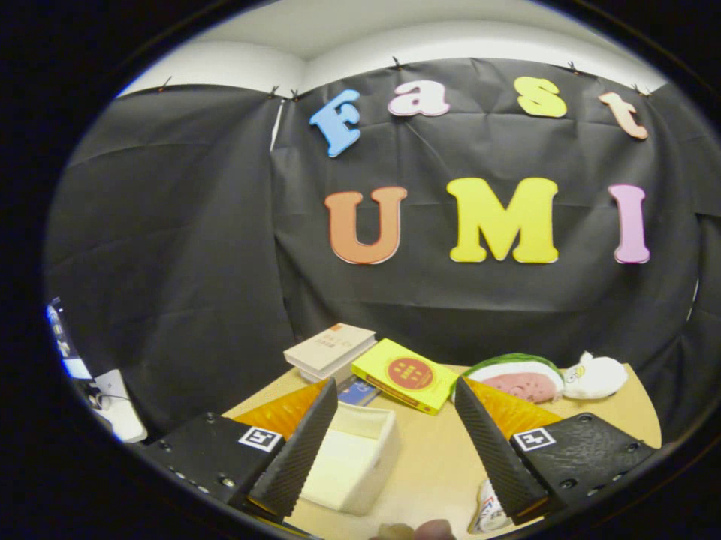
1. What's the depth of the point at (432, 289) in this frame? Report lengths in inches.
~31.3 inches.
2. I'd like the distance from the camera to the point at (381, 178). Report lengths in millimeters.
~844 millimeters.
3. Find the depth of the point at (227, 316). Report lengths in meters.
~0.876 meters.
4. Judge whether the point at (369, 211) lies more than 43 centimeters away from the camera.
Yes.
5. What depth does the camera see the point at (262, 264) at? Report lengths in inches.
~40.2 inches.
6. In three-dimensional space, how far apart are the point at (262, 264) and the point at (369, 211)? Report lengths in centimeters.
~53.8 centimeters.
